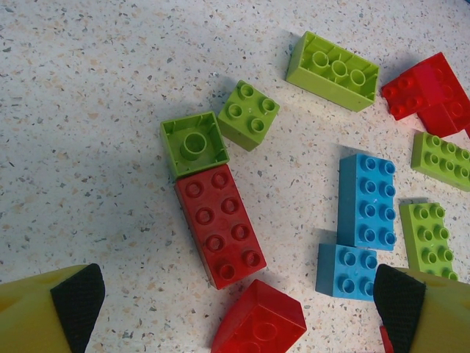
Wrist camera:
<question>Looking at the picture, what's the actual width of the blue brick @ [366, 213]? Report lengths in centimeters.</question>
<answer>About 4 centimeters across.</answer>
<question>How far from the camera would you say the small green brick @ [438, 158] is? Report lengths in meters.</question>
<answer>Its depth is about 0.23 meters.</answer>
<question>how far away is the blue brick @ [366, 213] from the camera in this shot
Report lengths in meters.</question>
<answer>0.18 meters, roughly.</answer>
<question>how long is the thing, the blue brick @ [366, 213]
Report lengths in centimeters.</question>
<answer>6 centimeters end to end.</answer>
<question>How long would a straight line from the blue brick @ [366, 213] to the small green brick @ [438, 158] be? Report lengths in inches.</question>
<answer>About 4 inches apart.</answer>
